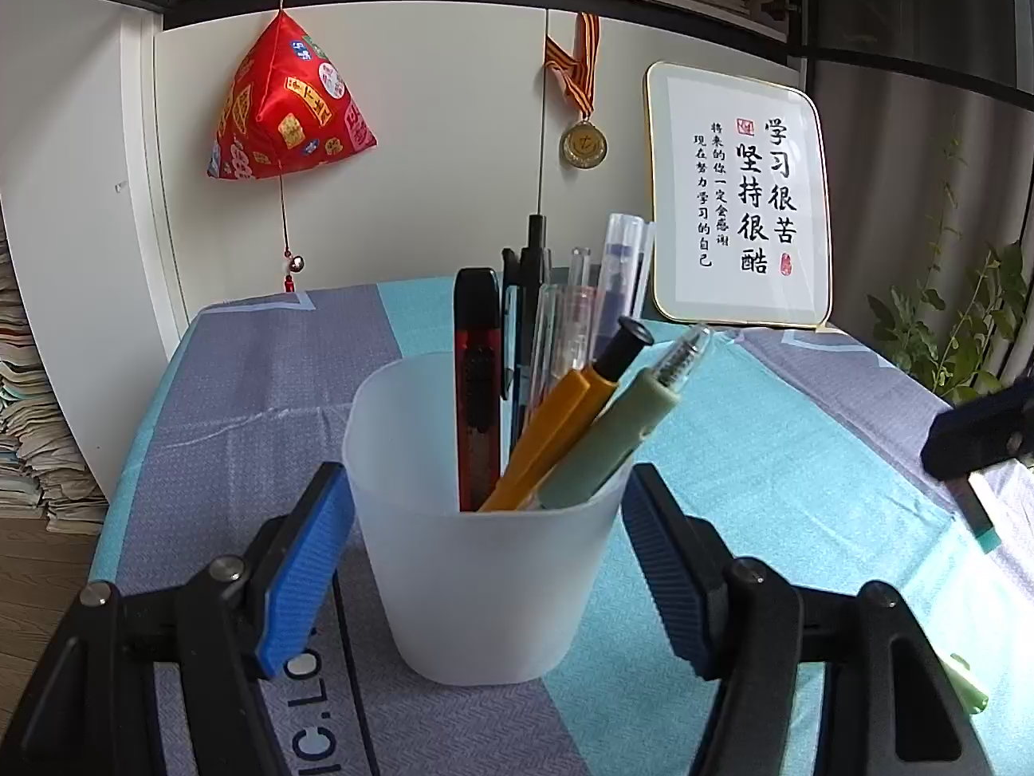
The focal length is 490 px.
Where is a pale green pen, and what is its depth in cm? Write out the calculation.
Location: (619, 433)
Edges: (607, 405), (644, 438)
Size in the image = √((644 - 607)² + (438 - 405)²) = 50 px
Real size ≈ 1.1 cm
Depth = focal length × real size / size in the image = 490 × 1.1 / 50 = 10.8 cm
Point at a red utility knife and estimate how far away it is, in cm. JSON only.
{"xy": [477, 385], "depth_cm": 13.5}
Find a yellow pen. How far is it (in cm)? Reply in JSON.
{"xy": [556, 425], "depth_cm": 11.1}
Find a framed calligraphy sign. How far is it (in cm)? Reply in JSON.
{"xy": [739, 202], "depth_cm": 38.5}
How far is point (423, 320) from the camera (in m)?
0.386
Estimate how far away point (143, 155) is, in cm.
47.2
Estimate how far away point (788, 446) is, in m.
0.253
